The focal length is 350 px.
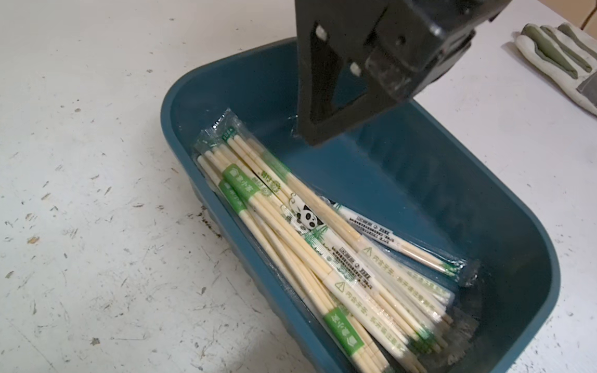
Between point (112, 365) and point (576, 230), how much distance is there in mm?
373

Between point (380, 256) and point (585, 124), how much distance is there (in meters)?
0.32

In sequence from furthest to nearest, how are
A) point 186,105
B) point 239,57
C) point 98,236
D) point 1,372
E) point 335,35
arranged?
point 239,57
point 186,105
point 98,236
point 1,372
point 335,35

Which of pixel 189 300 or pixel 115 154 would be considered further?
pixel 115 154

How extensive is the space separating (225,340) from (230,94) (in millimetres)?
178

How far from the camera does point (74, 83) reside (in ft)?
1.04

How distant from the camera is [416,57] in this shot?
0.388ft

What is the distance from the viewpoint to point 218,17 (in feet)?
1.33

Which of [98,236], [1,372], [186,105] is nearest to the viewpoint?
[1,372]

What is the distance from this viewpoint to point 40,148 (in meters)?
0.27

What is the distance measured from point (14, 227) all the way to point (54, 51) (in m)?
0.17

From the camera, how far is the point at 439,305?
0.761 ft

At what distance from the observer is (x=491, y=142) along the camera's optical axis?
13.84 inches

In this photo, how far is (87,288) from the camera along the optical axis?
0.22m

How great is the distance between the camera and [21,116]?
290 millimetres

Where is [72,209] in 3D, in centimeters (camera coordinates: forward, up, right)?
(24.8, -1.6, -15.6)

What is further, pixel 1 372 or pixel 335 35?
pixel 1 372

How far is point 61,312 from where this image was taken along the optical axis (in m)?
0.21

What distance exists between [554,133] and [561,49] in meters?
0.14

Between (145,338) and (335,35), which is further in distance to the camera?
(145,338)

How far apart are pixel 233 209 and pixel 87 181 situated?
10.7 centimetres

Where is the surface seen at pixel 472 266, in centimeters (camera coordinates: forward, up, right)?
(25.7, -5.8, 13.3)

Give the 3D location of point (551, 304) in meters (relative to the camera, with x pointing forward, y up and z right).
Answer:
(0.178, -0.060, 0.137)
